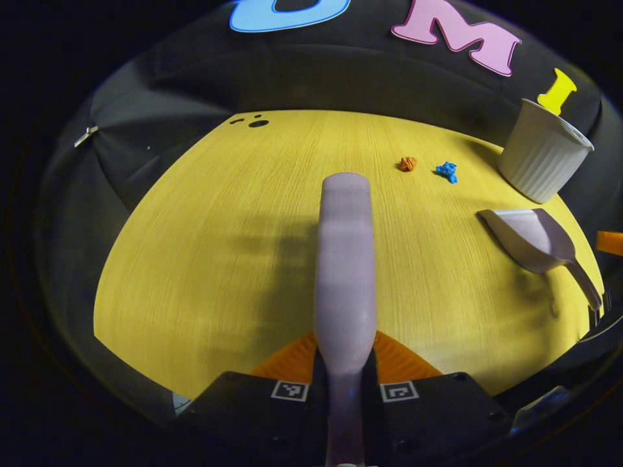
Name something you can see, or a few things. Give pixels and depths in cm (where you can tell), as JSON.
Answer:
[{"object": "bin", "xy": [544, 159]}, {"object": "lilac broom", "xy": [346, 259], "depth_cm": 11.4}, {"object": "dustpan", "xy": [534, 239]}]

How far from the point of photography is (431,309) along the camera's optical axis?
0.181m

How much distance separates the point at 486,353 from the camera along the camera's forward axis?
13.4cm

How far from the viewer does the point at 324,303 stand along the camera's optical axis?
0.105m

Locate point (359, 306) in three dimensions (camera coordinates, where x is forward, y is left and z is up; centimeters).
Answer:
(10.1, -2.4, -4.4)

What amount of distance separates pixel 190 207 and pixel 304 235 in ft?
0.636

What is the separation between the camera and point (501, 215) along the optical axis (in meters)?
0.259

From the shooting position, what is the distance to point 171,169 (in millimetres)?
368

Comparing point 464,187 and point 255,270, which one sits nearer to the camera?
point 255,270

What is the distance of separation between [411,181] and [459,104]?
1.422 feet

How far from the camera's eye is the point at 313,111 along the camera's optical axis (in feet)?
1.725

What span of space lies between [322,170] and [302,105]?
14.86 inches

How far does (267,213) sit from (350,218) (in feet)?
0.550

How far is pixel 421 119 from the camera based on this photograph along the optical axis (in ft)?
1.592

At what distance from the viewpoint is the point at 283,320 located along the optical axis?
0.184 m

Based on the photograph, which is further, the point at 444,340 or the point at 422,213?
the point at 422,213

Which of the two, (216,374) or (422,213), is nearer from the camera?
(216,374)

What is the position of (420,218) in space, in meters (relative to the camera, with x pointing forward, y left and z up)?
(0.259, -0.150, 0.025)
